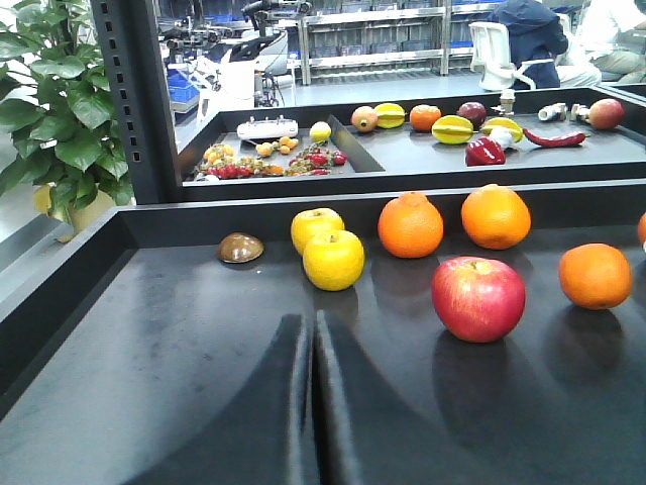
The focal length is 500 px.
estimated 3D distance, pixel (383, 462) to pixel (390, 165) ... 1136 mm
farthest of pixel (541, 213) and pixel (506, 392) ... pixel (541, 213)
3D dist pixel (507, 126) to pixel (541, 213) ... 488 mm
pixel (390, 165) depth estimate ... 1174 mm
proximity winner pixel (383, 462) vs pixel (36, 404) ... pixel (383, 462)
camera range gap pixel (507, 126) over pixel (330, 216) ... 484 mm
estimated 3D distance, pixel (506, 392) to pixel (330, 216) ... 354 mm
